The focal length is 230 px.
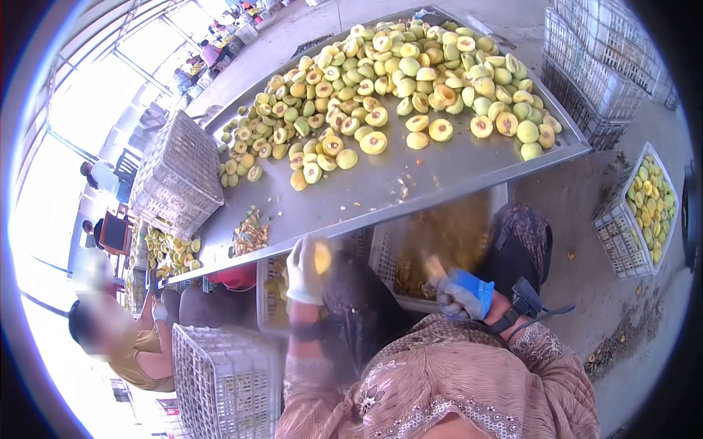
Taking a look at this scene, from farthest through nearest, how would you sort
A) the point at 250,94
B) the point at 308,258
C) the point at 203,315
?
1. the point at 250,94
2. the point at 203,315
3. the point at 308,258

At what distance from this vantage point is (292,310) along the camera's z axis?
364 millimetres

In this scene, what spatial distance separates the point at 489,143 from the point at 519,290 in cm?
36.1

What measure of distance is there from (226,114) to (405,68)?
118.5 cm

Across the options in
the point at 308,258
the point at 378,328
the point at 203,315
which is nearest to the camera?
the point at 308,258

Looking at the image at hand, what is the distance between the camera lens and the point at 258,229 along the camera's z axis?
0.660 m

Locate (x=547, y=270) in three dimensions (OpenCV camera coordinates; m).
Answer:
(0.425, 0.120, 0.357)

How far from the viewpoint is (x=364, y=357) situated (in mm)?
419

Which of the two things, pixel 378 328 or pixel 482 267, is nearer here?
pixel 482 267

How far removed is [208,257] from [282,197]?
43.1 centimetres

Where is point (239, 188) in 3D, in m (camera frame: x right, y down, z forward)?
(-0.469, -0.113, 0.811)

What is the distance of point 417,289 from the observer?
29.15 inches

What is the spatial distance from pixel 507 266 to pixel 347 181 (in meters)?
0.440

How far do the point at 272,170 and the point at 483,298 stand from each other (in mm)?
729

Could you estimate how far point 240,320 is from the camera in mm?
839

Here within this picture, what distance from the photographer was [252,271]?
36.80 inches

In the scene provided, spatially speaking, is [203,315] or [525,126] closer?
[525,126]

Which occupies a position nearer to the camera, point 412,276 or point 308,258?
point 308,258

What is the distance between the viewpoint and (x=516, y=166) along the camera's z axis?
14.96 inches

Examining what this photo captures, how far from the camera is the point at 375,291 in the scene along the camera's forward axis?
1.580 ft

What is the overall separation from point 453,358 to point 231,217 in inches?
32.24

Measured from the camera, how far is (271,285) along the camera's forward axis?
805 millimetres

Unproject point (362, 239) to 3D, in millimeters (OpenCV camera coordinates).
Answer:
(22, 94, 929)
